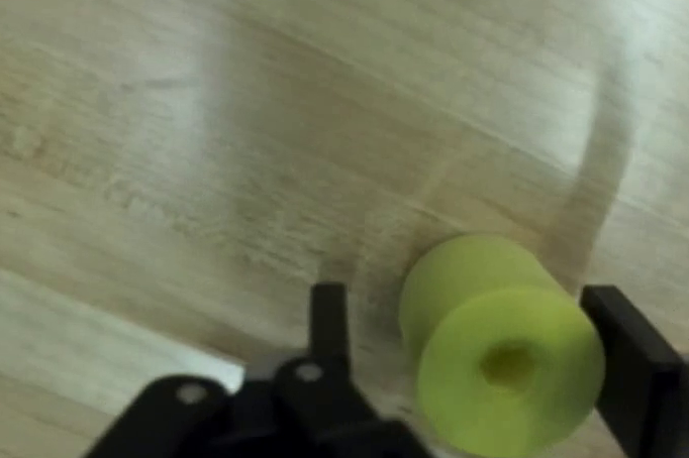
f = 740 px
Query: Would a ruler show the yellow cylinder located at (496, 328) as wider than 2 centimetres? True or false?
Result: True
